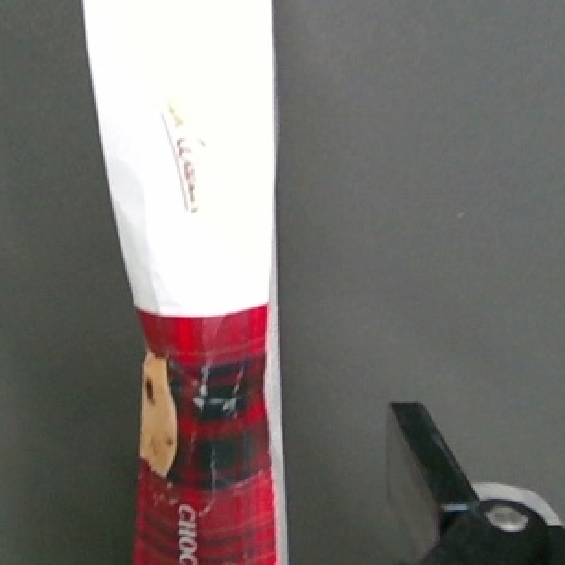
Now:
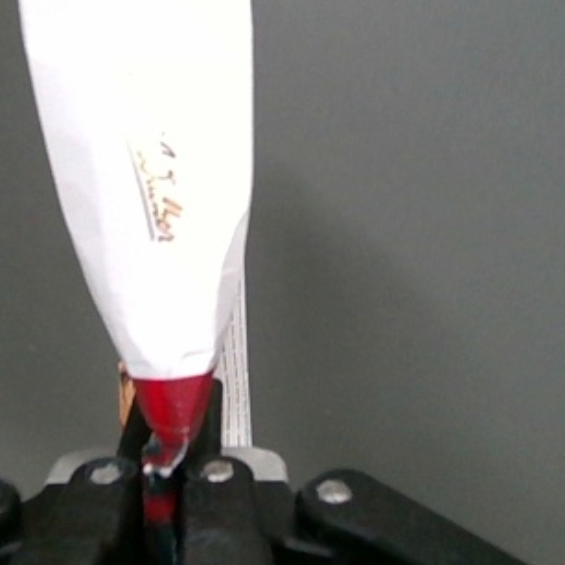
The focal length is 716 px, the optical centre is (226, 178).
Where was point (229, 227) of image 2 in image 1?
moved
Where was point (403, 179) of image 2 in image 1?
out of view
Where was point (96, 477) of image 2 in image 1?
on the gripper
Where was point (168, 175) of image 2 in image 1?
moved
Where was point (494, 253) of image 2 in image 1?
out of view
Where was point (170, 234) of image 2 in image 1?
moved
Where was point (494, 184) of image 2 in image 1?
out of view
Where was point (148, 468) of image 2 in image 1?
on the gripper
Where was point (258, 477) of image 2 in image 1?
on the gripper
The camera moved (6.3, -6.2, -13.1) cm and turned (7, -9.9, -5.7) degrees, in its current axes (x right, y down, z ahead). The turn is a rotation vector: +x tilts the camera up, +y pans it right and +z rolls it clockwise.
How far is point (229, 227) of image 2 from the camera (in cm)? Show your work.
Same point in image 1: it moved, so can't triangulate
Depth by eye: about 13.4 cm
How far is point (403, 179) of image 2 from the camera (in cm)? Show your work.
Same point in image 1: out of view, so can't triangulate
Depth by eye: about 33.4 cm
